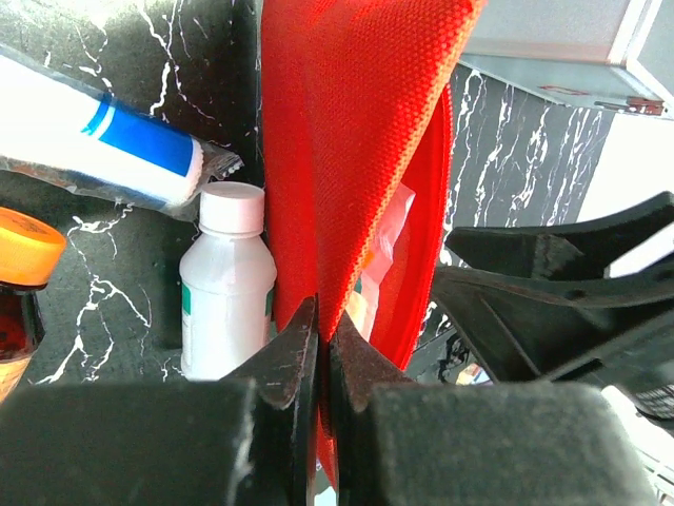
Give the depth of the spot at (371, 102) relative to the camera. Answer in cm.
9.0 centimeters, roughly.

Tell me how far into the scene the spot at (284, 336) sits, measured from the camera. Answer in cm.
It's roughly 10.5 centimeters from the lens.

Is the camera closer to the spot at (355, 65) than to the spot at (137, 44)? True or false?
true

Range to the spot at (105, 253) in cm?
The spot at (105, 253) sits about 18.3 centimeters away.

